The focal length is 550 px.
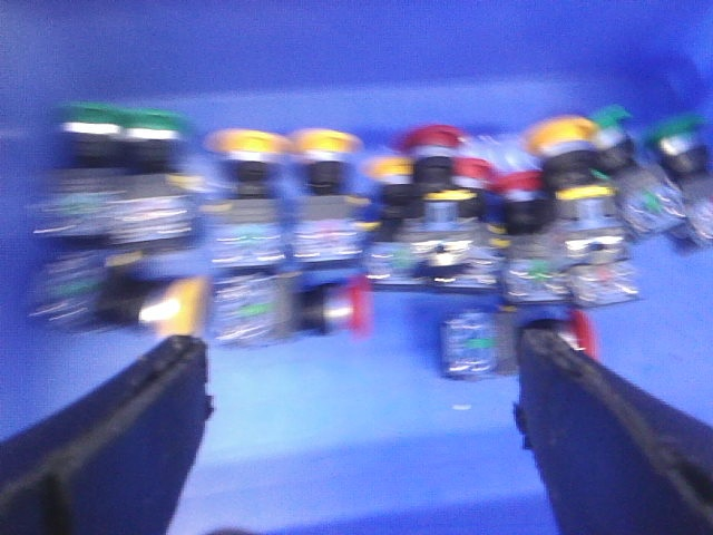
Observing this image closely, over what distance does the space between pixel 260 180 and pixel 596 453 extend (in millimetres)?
228

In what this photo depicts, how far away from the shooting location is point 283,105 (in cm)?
32.4

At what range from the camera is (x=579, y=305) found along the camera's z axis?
286 mm

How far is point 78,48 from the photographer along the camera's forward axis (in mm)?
275

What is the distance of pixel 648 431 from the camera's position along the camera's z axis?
0.075 meters

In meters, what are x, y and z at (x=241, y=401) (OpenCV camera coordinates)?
(-0.063, 0.085, 0.300)

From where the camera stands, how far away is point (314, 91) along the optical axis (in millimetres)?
327

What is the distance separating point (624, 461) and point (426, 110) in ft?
0.906

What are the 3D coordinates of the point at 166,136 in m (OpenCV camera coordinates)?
(-0.100, -0.057, 0.289)

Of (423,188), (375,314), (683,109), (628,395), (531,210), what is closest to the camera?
(628,395)

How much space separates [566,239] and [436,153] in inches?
3.13

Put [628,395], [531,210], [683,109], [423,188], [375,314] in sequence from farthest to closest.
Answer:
1. [683,109]
2. [375,314]
3. [531,210]
4. [423,188]
5. [628,395]

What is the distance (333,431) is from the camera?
0.989ft

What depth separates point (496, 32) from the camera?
299 millimetres

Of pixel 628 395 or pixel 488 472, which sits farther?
pixel 488 472

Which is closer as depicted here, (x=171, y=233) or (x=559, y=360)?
(x=559, y=360)

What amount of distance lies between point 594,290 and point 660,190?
0.068 metres

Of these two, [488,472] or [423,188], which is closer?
[423,188]

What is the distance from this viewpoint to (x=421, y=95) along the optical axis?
333mm

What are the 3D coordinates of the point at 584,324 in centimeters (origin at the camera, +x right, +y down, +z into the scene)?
(11.8, 4.1, 28.6)

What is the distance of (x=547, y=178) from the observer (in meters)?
0.284

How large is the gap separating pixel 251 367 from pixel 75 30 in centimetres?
18.9

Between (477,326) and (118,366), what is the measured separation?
0.189 m
